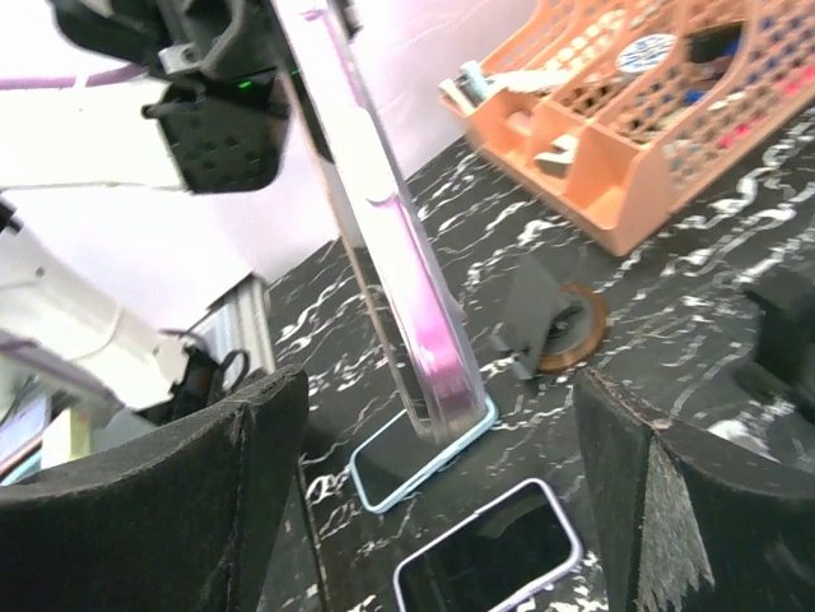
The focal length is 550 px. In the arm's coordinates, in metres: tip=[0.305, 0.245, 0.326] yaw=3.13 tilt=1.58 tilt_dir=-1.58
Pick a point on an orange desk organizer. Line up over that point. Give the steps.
Orange desk organizer: at (659, 145)
Spot straight below the gripper: (677, 611)
Error right in the image ≈ 0.090 m (measured in the arm's xy plane; from this camera angle, the point appears left of the landing spot)
Error up in the image ≈ 0.340 m
Image right, in the arm's axes = (cos(yaw), sin(yaw)) = (cos(3.13), sin(3.13)) = (-1.000, 0.012)
Image up, in the arm's axes = (-sin(yaw), cos(yaw)) = (-0.012, -1.000)
Move = error right × image right + error up × image up = 0.090 × (-1.000, 0.012) + 0.340 × (-0.012, -1.000) = (-0.094, -0.339) m
Target = tip + move = (0.305, 0.245) + (-0.094, -0.339) = (0.211, -0.094) m
Length of the move = √((-0.094)² + (-0.339)²) = 0.352 m
Already lined up (within 0.02 m)? 0.352 ≥ 0.02, so no
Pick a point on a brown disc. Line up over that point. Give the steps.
Brown disc: at (566, 360)
Spot straight below the gripper: (677, 611)
Error right in the image ≈ -0.043 m
Error up in the image ≈ 0.207 m
Image right, in the arm's axes = (cos(yaw), sin(yaw)) = (cos(3.13), sin(3.13)) = (-1.000, 0.012)
Image up, in the arm's axes = (-sin(yaw), cos(yaw)) = (-0.012, -1.000)
Move = error right × image right + error up × image up = -0.043 × (-1.000, 0.012) + 0.207 × (-0.012, -1.000) = (0.041, -0.208) m
Target = tip + move = (0.305, 0.245) + (0.041, -0.208) = (0.346, 0.037) m
Length of the move = √(0.041² + (-0.208)²) = 0.212 m
Already lined up (within 0.02 m)? 0.212 ≥ 0.02, so no
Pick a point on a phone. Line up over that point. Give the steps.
Phone: at (396, 459)
Spot straight below the gripper: (677, 611)
Error right in the image ≈ -0.222 m
Error up in the image ≈ 0.153 m
Image right, in the arm's axes = (cos(yaw), sin(yaw)) = (cos(3.13), sin(3.13)) = (-1.000, 0.012)
Image up, in the arm's axes = (-sin(yaw), cos(yaw)) = (-0.012, -1.000)
Move = error right × image right + error up × image up = -0.222 × (-1.000, 0.012) + 0.153 × (-0.012, -1.000) = (0.220, -0.156) m
Target = tip + move = (0.305, 0.245) + (0.220, -0.156) = (0.525, 0.089) m
Length of the move = √(0.220² + (-0.156)²) = 0.270 m
Already lined up (within 0.02 m)? 0.270 ≥ 0.02, so no
